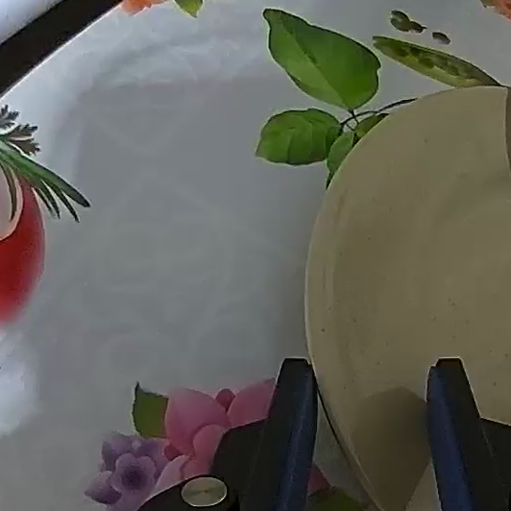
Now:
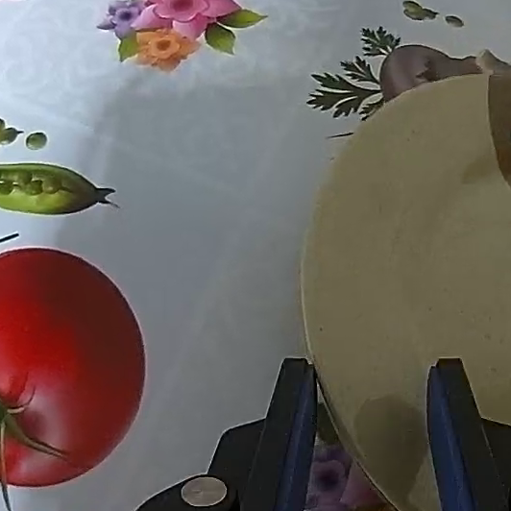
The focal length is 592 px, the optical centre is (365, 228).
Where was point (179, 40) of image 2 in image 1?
out of view
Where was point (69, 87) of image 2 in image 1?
out of view
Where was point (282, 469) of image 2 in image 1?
on the gripper
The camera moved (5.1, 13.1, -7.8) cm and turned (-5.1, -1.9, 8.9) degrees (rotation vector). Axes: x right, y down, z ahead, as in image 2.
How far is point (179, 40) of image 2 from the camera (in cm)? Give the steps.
Match in image 1: out of view, so can't triangulate
Depth by eye ~ 19.7 cm
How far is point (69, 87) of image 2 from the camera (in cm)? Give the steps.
Match in image 1: out of view, so can't triangulate
Depth by eye ~ 17.9 cm
